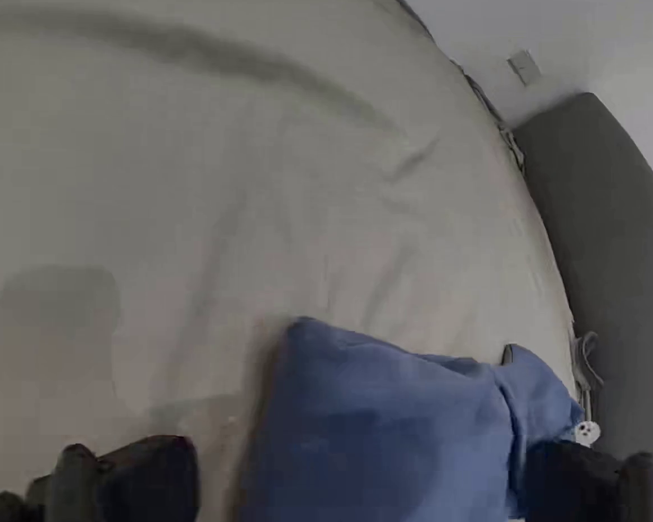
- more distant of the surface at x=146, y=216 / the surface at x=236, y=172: The surface at x=236, y=172.
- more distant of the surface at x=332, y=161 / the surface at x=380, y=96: The surface at x=380, y=96.
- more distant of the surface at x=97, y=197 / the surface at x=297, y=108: The surface at x=297, y=108.
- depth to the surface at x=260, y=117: 0.172 metres.
